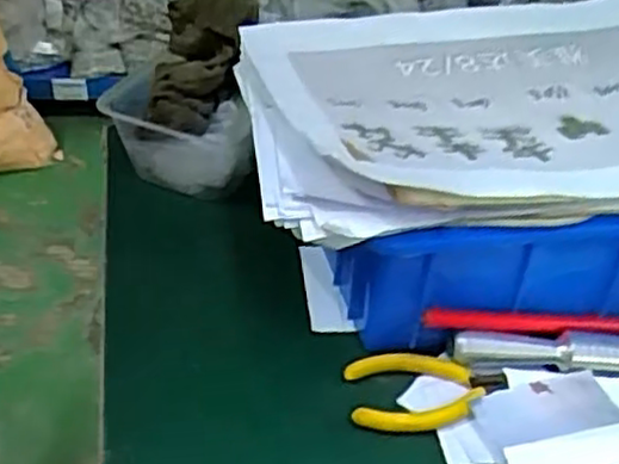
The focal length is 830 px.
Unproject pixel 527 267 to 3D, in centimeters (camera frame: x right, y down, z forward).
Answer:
(11.1, 1.8, 43.6)

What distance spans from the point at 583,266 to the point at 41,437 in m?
1.052

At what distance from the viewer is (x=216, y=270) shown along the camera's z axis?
498 millimetres

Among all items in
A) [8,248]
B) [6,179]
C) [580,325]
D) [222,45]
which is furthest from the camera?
[6,179]

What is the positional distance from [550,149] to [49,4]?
6.491 feet

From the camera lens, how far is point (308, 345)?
456mm

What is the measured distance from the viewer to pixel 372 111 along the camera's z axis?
45.6 cm

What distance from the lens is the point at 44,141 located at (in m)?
1.923

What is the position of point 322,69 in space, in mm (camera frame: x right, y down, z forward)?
(8, -99, 506)

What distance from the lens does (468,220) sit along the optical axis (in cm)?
40.5

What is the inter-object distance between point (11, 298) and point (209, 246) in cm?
115.2

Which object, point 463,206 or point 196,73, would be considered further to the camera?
point 196,73

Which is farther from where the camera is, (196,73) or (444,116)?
(196,73)

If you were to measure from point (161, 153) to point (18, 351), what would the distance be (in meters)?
0.991

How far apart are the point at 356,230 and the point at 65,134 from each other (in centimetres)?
180.0

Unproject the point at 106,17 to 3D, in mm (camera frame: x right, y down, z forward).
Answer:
(-534, -567, 2132)

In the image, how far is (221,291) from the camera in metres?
0.482

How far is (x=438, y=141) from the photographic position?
0.438 m

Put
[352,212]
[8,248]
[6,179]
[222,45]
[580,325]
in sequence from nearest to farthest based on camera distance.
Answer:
[352,212]
[580,325]
[222,45]
[8,248]
[6,179]

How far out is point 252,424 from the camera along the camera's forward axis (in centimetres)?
41.5

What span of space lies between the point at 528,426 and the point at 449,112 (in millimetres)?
170

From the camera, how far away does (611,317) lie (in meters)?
0.482

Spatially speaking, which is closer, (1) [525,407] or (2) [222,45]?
(1) [525,407]
